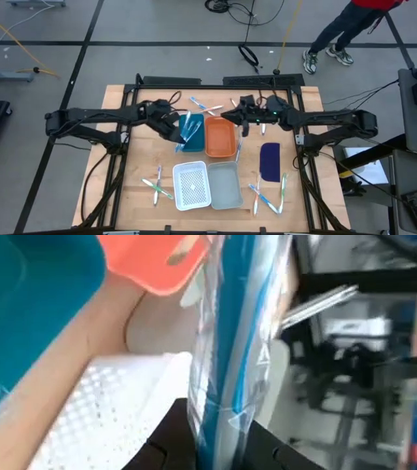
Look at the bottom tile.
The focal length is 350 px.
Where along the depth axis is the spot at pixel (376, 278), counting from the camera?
26.0 inches
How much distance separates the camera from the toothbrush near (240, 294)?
2.5 inches
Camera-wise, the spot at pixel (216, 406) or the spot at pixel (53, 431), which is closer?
the spot at pixel (216, 406)
